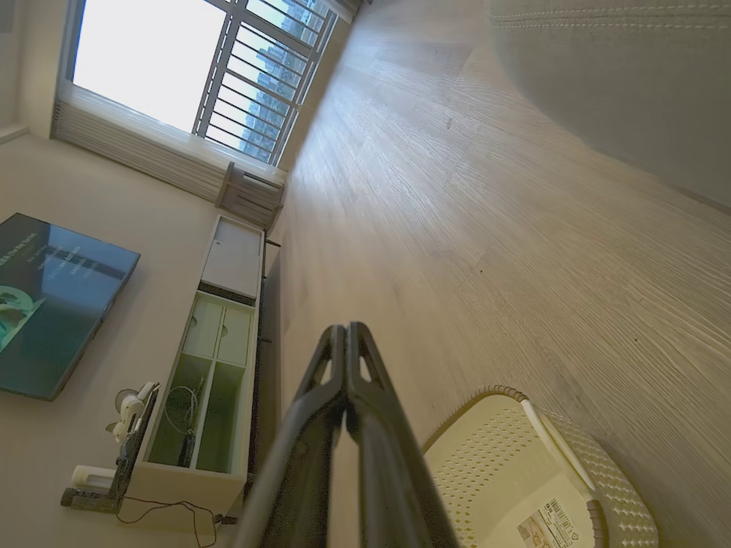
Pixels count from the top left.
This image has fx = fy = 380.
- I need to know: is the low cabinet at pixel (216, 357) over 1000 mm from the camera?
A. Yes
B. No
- A.
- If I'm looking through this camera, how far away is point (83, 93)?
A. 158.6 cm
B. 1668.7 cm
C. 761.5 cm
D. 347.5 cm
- D.
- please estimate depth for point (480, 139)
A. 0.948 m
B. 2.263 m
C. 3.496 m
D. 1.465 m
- A.
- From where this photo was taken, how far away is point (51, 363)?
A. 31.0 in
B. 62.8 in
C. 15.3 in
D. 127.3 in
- B.
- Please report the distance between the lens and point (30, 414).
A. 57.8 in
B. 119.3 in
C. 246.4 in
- A.
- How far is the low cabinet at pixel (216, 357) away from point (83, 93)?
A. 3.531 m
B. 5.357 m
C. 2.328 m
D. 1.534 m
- A.
